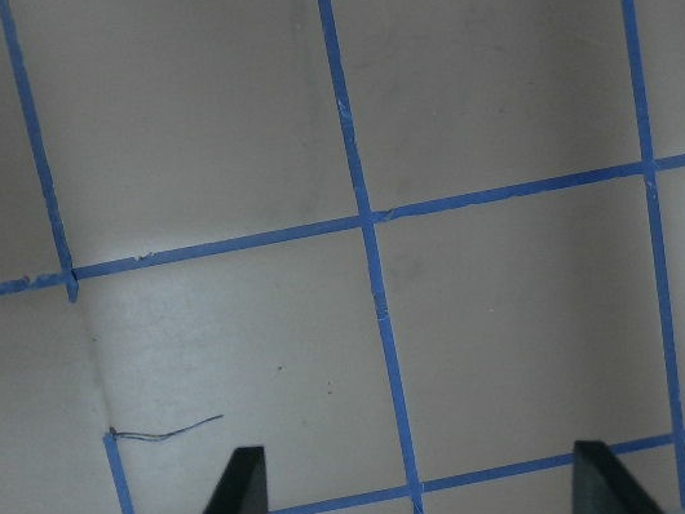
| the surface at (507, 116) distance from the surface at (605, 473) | 39.2 cm |
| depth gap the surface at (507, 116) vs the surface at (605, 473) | 34.9 cm |
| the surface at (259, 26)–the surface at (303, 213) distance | 15.1 cm |
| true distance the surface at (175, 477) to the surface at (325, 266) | 22.3 cm |
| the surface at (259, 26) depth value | 47.0 cm |
